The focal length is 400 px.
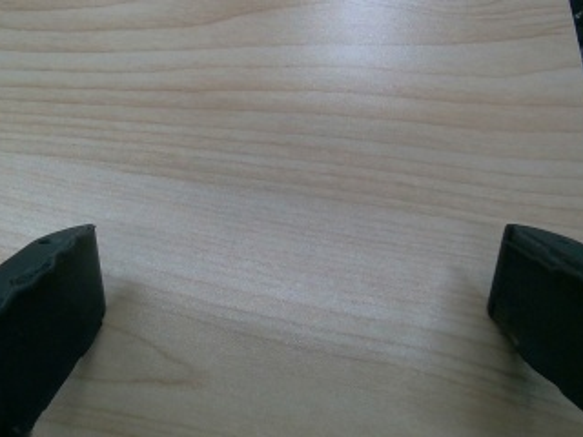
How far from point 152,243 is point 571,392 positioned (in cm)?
9.3

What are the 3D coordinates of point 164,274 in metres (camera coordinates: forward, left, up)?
(0.099, 0.032, -0.014)

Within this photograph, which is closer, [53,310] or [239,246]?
[53,310]

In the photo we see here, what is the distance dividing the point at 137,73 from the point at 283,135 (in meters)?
0.05

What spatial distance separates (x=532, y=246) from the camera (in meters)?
0.08

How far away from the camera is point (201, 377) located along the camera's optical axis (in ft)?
0.29

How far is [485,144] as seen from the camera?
123 mm

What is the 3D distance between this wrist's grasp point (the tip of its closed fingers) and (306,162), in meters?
0.02

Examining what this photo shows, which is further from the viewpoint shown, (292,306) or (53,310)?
(292,306)

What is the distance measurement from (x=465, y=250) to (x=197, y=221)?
0.234ft

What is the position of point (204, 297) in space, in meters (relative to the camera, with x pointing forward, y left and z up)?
(0.097, 0.022, -0.020)

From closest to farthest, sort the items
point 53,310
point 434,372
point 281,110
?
point 53,310 → point 434,372 → point 281,110

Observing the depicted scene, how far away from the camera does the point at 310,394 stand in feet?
0.29

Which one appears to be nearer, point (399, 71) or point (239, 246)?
point (239, 246)

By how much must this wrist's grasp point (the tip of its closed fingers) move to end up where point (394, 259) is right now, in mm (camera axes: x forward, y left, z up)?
(-8, -26, -4)

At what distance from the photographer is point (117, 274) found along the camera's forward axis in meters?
0.10

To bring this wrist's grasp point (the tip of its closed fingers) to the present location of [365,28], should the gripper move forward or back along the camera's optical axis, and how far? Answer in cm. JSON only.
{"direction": "forward", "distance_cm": 3.0}

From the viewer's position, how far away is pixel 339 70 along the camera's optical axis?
13.3cm

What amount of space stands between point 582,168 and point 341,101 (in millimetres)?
73

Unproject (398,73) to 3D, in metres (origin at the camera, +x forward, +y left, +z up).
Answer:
(0.134, -0.035, 0.048)

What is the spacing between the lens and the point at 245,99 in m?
0.12

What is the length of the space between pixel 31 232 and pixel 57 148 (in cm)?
2.7

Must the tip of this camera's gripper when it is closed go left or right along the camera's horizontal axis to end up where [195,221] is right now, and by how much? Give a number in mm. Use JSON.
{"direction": "left", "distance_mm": 27}

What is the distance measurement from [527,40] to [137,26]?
0.14 m

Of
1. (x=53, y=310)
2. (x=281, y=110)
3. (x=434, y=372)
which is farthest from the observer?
(x=281, y=110)

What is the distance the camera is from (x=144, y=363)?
0.294ft

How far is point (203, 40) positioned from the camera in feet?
0.45
